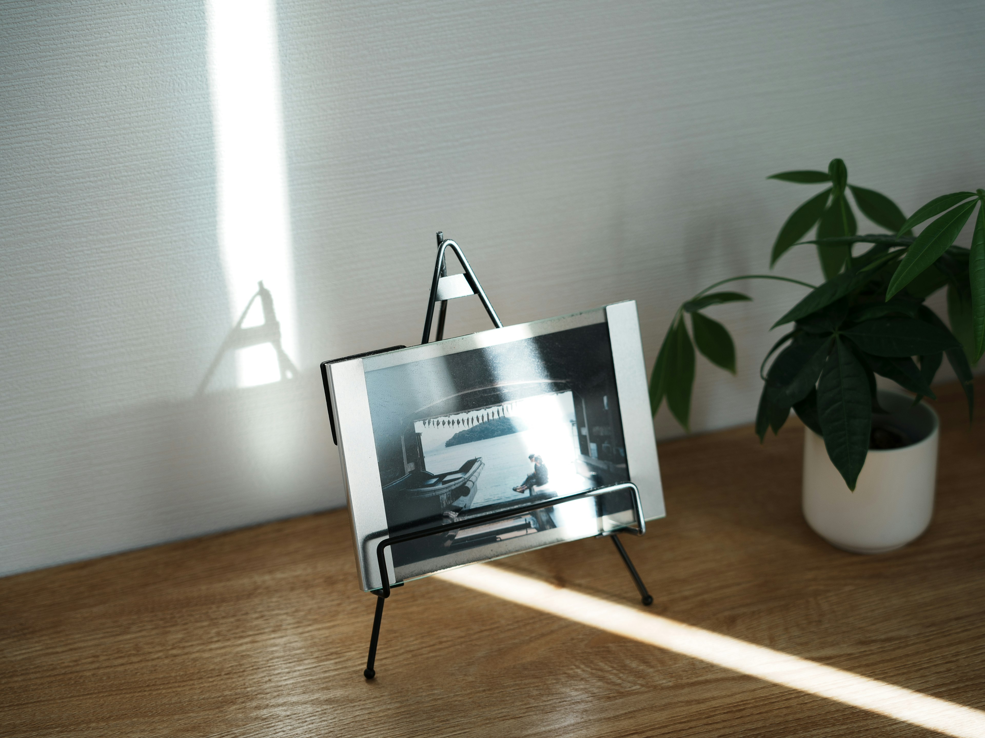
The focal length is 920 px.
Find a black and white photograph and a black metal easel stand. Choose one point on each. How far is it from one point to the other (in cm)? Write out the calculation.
Black and white photograph: at (498, 446), depth ≈ 48.4 cm
Black metal easel stand: at (445, 294), depth ≈ 47.1 cm
Difference across the image ≈ 8.3 cm
Depth difference = 48.4 − 47.1 = 1.3 cm
Total distance = √(difference across the image² + depth difference²) = √(8.3² + 1.3²) = 8.4 cm
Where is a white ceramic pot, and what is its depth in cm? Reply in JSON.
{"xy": [877, 486], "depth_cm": 52.2}
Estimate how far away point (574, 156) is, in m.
0.582
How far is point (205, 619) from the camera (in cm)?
54.3
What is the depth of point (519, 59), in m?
0.557
